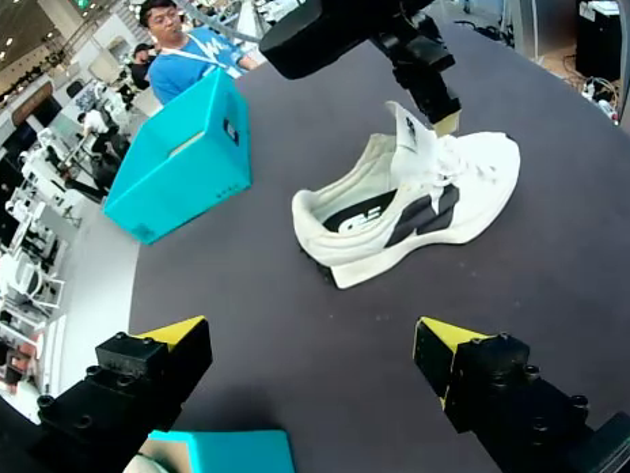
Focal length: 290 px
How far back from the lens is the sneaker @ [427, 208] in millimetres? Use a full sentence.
The distance from the camera to the sneaker @ [427, 208] comes out to 269 millimeters.
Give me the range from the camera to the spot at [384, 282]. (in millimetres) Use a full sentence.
The camera sees the spot at [384, 282] at a depth of 323 millimeters.
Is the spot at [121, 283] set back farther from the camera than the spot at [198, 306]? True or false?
true
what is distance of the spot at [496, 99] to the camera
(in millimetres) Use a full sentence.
Relative to the camera, the spot at [496, 99] sits at a depth of 380 millimeters.
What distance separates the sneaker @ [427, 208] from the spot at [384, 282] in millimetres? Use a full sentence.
The spot at [384, 282] lies at a distance from the sneaker @ [427, 208] of about 101 millimeters.
